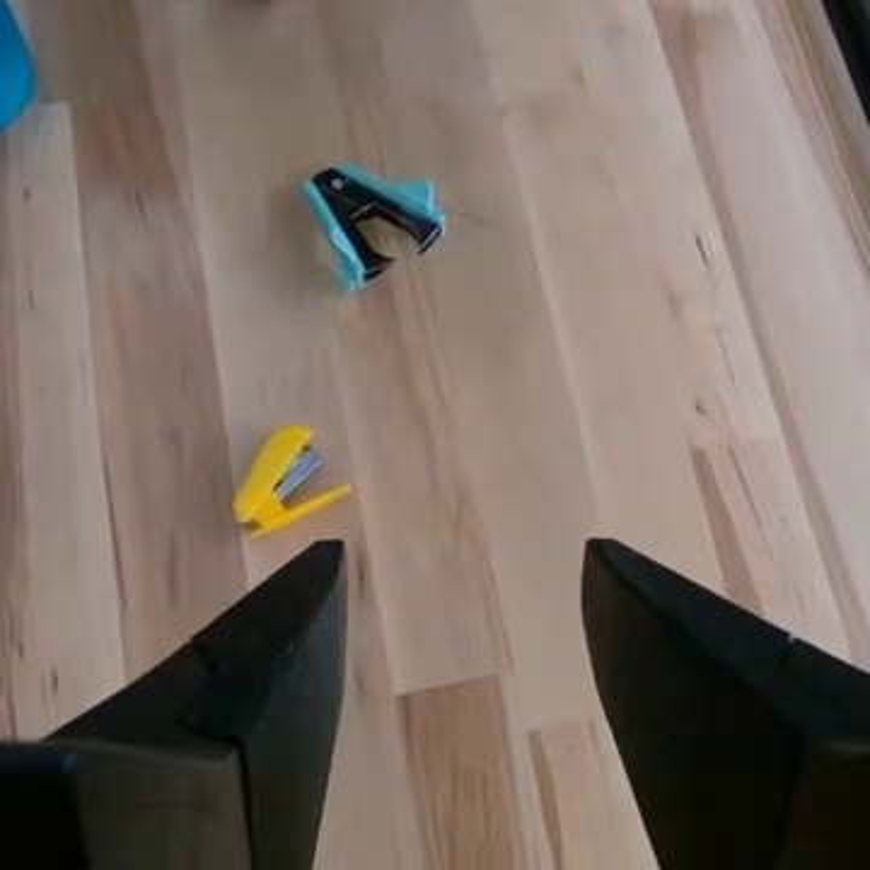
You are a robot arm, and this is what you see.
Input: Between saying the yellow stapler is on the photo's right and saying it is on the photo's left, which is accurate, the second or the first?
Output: the second
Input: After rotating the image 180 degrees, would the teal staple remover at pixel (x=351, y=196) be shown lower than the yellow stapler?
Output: yes
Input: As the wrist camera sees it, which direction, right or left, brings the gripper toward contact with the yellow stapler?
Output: left
